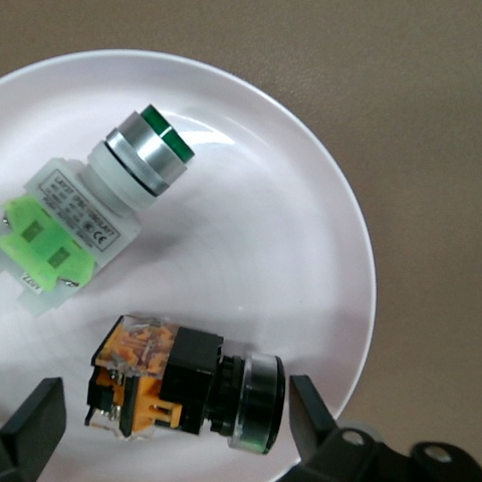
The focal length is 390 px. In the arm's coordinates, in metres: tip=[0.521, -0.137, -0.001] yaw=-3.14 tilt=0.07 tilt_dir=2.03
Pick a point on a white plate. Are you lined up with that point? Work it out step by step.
White plate: pixel (252, 251)
Where the gripper would land: (176, 383)
Error right in the image ≈ 0.032 m
Error up in the image ≈ 0.056 m
Image right, in the arm's axes = (cos(yaw), sin(yaw)) = (cos(-3.14), sin(-3.14)) = (-1.000, -0.002)
Image up, in the arm's axes = (-sin(yaw), cos(yaw)) = (0.002, -1.000)
Move = error right · image right + error up · image up = 0.032 · (-1.000, -0.002) + 0.056 · (0.002, -1.000) = (-0.032, -0.056) m
New position = tip + move = (0.521, -0.137) + (-0.032, -0.056) = (0.489, -0.193) m
Distance to move = √((-0.032)² + (-0.056)²) = 0.064 m
Lined up (within 0.02 m)? 0.064 ≥ 0.02, so no
